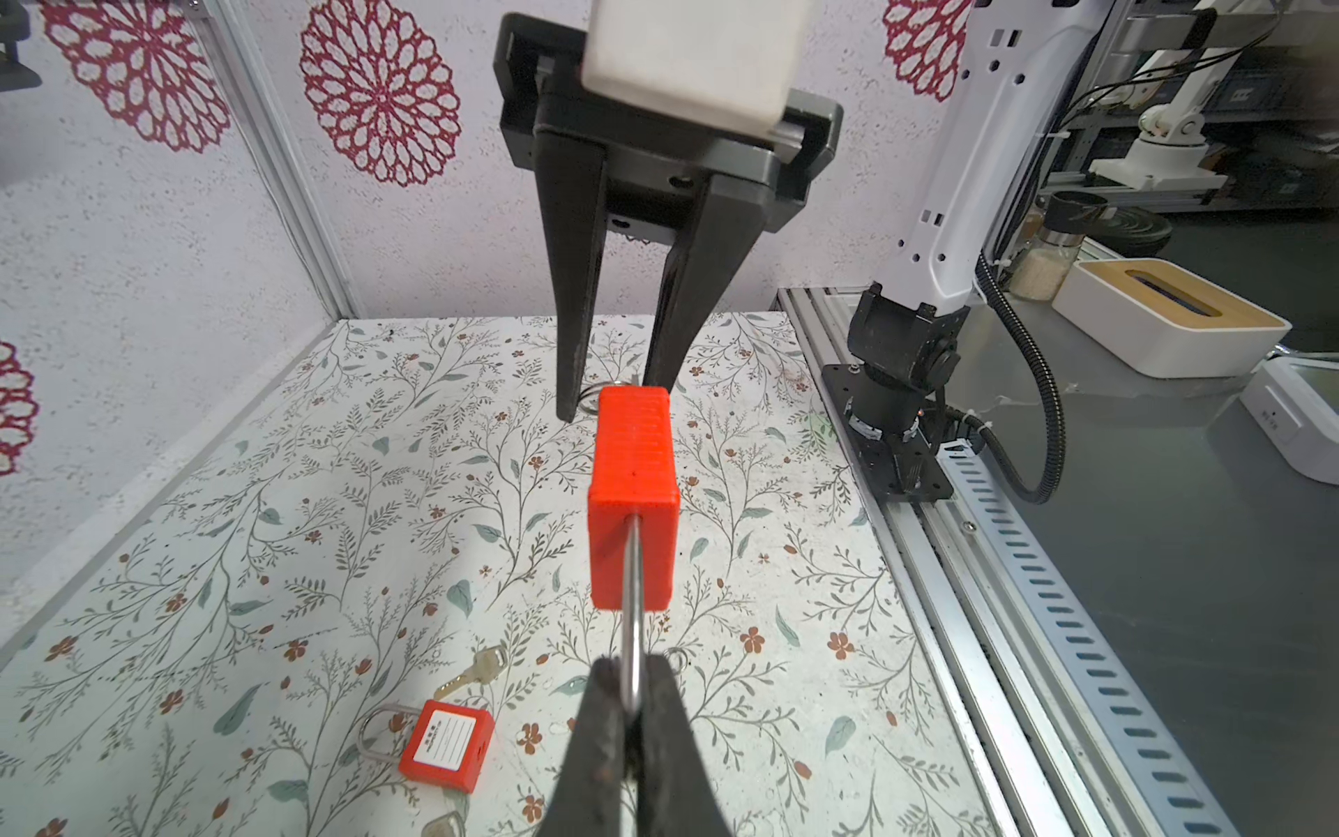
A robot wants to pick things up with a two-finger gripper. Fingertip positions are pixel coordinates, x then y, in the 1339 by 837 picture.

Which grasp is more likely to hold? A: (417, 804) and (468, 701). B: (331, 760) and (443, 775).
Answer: A

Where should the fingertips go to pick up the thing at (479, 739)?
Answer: [[403, 738], [499, 760]]

